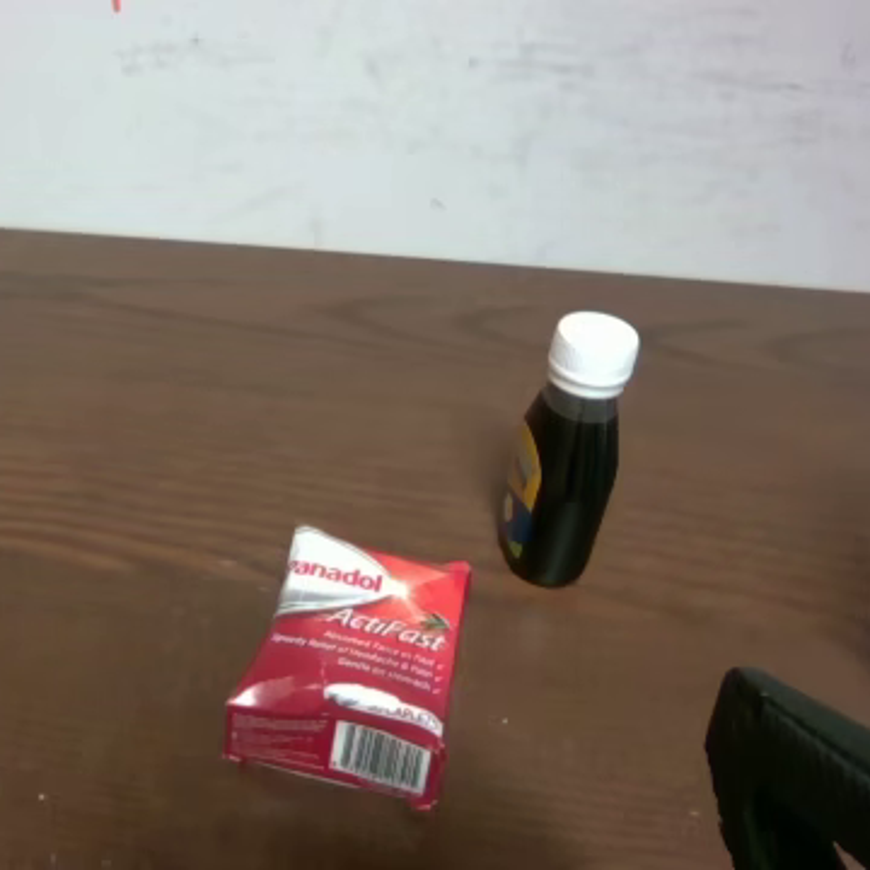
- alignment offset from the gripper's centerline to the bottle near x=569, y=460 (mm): right 92, down 63
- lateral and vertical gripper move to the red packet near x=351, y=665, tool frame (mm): right 11, down 102
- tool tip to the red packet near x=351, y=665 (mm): 159
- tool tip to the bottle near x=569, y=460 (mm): 216
